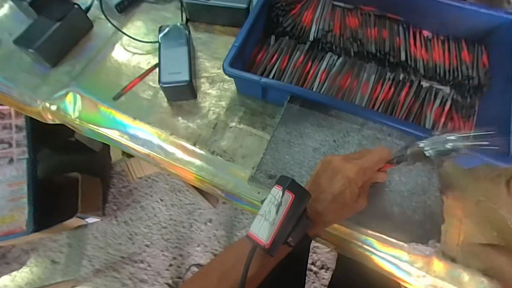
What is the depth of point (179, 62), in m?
0.429
